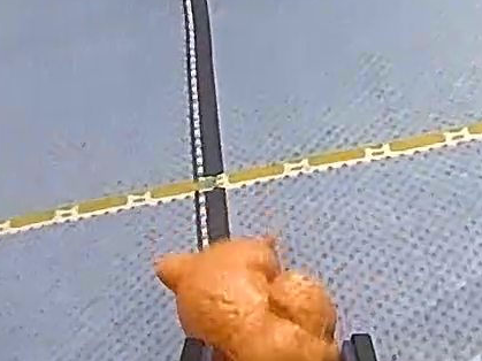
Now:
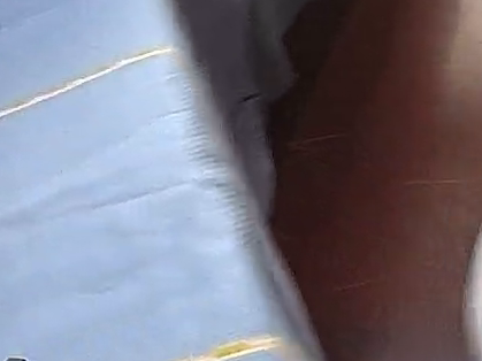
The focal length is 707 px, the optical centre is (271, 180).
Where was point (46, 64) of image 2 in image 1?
[371, 82]
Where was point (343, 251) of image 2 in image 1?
out of view
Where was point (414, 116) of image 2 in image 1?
out of view
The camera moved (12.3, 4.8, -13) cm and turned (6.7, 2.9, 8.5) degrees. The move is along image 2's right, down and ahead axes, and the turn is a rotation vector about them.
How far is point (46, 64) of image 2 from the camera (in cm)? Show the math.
Match in image 1: (371, 82)
Lens distortion: too large to triangulate
Depth ≈ 32.5 cm
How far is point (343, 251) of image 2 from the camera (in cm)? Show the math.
Match in image 1: out of view, so can't triangulate
Depth ≈ 83.9 cm
